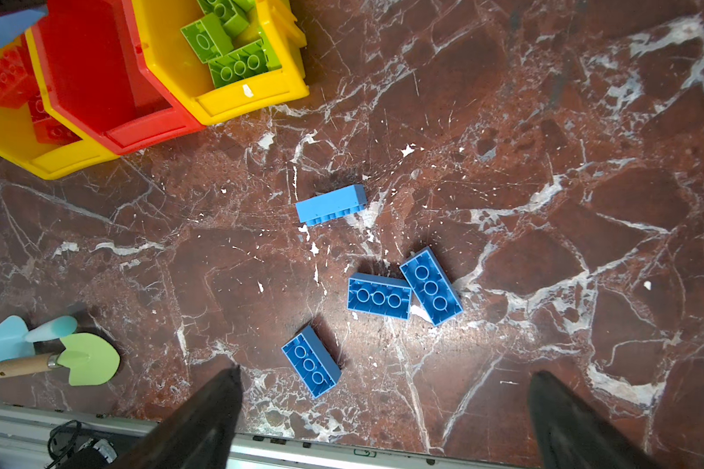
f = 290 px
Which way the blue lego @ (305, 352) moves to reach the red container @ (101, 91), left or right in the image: left.
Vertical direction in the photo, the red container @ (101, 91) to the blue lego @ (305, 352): down.
